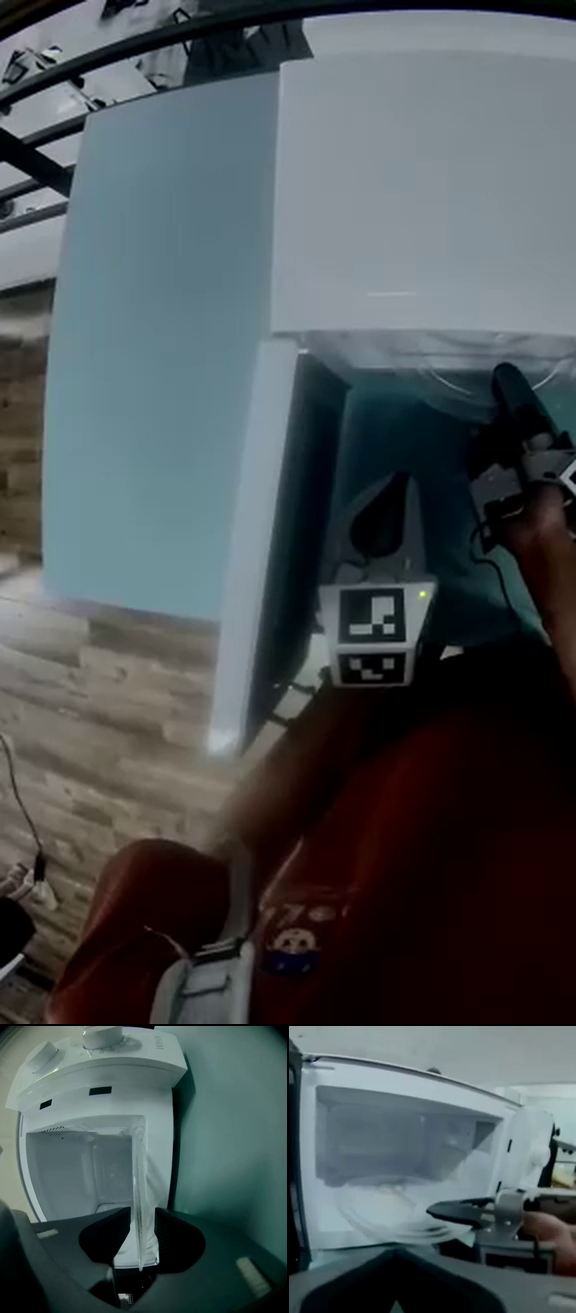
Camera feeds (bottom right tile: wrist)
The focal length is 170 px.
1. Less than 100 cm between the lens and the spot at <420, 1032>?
No.
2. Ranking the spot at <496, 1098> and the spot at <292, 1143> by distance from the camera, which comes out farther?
spot at <496, 1098>
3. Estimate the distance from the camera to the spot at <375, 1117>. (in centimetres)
44.0
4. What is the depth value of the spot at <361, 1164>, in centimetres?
45.9
